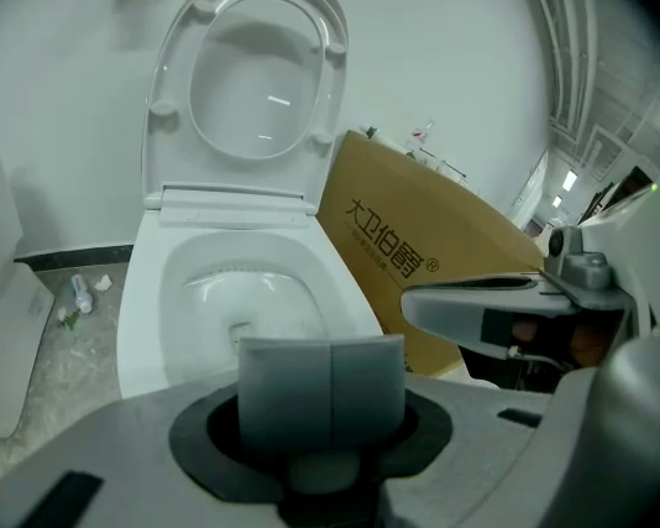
Could you estimate how far the point at [351, 359] is from the camera?
2.5 inches
hey which is further back, the point at [182, 247] or the point at [385, 271]
the point at [385, 271]
Tell me the distance from the camera to the point at [368, 173].
23.5 inches
which is nearer, the point at [449, 215] or the point at [324, 402]
the point at [324, 402]
